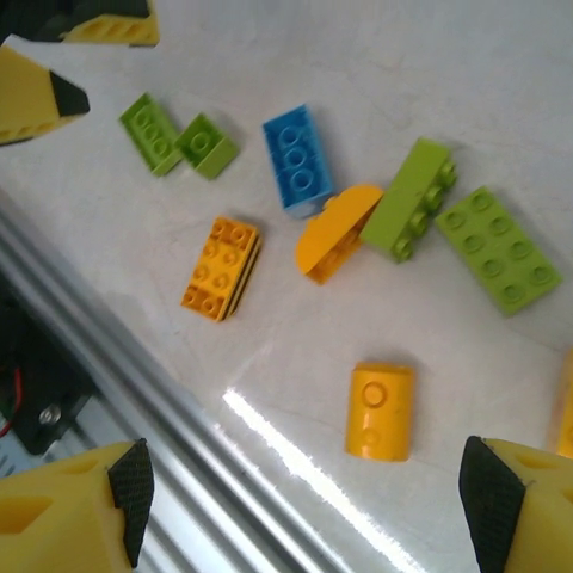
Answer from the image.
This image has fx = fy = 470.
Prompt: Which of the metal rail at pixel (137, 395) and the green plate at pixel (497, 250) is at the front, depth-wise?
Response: The green plate is closer.

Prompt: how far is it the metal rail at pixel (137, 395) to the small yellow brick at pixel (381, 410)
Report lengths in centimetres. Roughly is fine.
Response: 18 centimetres

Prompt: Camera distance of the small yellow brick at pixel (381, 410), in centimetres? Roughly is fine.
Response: Roughly 23 centimetres.

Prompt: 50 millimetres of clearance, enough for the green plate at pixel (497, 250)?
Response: Yes

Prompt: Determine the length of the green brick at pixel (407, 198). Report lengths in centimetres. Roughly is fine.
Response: 6 centimetres, roughly.

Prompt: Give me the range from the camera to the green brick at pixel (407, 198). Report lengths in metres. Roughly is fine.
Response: It's roughly 0.25 metres from the lens.

